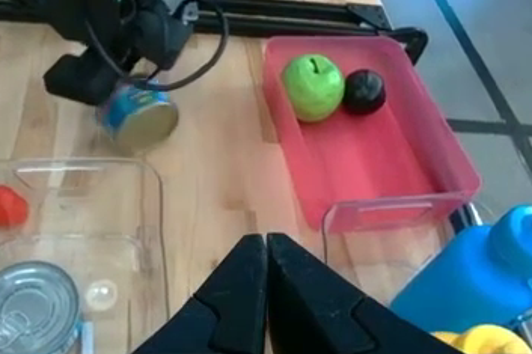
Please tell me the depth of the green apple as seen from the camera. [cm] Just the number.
57.5
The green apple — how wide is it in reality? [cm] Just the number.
7.0
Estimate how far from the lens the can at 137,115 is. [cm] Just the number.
50.1
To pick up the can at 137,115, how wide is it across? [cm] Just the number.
7.3
